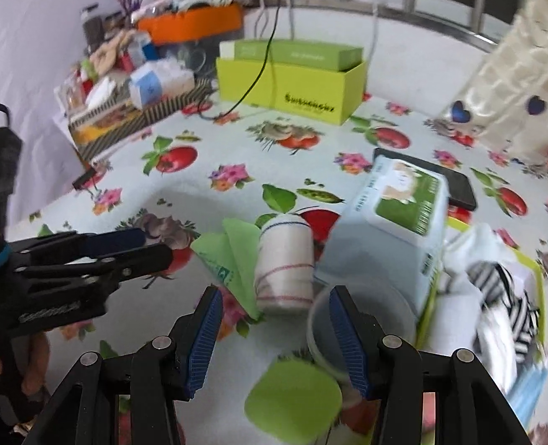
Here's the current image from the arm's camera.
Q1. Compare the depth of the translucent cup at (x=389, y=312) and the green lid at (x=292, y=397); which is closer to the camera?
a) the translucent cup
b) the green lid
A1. b

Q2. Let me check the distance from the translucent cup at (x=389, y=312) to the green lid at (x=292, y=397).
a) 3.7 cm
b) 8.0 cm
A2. b

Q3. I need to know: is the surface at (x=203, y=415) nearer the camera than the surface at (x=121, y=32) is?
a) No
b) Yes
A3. b

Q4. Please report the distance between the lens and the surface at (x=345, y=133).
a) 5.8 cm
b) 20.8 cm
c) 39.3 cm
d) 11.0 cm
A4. c

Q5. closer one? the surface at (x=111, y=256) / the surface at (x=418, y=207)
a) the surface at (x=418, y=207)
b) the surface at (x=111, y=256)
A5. b

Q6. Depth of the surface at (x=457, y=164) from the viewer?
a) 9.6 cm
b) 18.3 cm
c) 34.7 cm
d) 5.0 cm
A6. c

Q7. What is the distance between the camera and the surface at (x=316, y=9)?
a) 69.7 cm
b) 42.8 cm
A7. b

